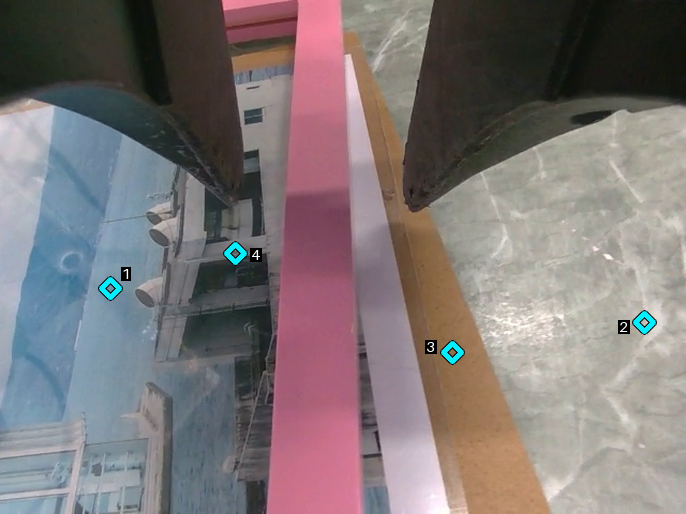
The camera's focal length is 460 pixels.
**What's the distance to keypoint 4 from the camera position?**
16.2 cm.

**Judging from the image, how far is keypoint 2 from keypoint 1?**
17.1 cm.

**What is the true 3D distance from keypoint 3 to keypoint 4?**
8.0 cm.

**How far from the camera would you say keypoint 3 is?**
13.9 cm.

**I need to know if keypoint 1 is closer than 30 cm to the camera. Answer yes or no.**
Yes.

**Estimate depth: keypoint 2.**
14.3 cm.

